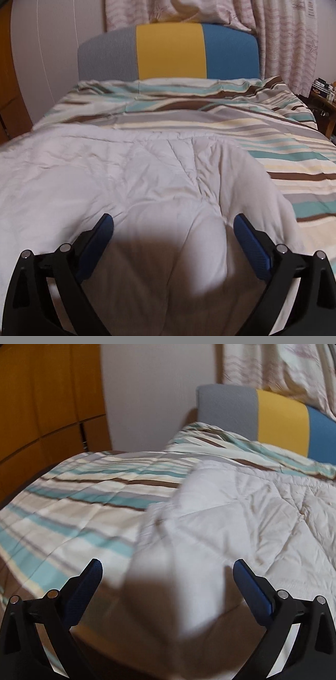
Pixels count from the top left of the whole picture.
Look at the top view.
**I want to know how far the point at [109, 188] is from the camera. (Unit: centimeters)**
It's about 13.7 centimeters away.

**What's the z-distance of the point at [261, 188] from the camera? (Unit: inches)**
That's 4.5 inches.

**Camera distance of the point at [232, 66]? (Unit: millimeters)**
770 millimeters, roughly.

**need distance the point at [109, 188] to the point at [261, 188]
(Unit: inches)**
About 5.1 inches, straight-line.

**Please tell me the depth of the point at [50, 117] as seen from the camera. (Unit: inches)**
Somewhere near 20.0 inches.

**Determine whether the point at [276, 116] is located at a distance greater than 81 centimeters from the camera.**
no

